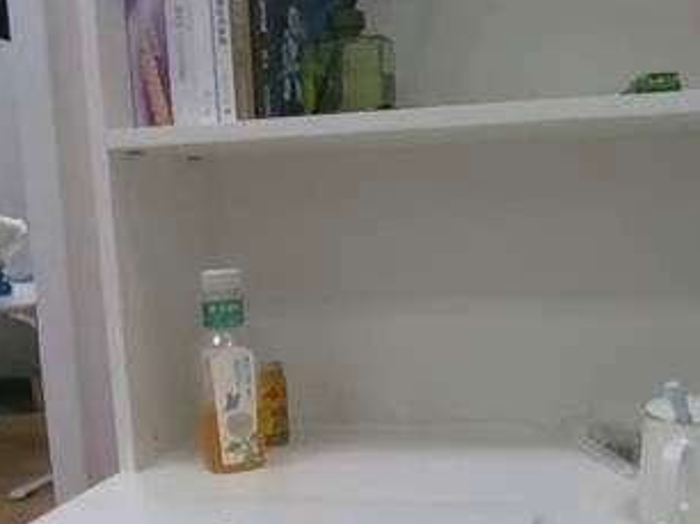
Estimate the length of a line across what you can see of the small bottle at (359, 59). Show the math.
Actual size ≈ 9.3 cm
Edges: (303, 59), (392, 59)
Size in the image = 392 - 303 = 89 px
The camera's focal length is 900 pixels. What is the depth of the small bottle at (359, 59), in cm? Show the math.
Depth = focal length · actual size / size in the image = 900 · 9.3 / 89 = 94.0 cm
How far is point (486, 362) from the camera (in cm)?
105.8
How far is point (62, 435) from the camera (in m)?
1.197
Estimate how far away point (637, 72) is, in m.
0.980
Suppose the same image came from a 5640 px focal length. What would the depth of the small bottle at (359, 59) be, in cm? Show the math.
Depth = focal length · actual size / size in the image = 5640 · 9.3 / 89 = 589.3 cm
